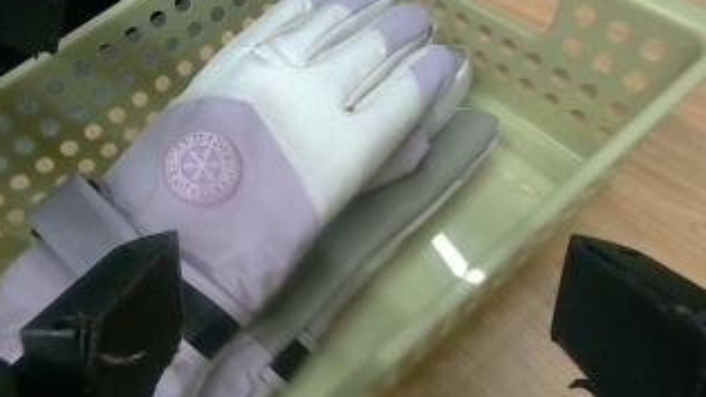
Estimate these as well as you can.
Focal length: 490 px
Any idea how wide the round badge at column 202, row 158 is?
3 centimeters

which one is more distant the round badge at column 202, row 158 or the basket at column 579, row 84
The basket

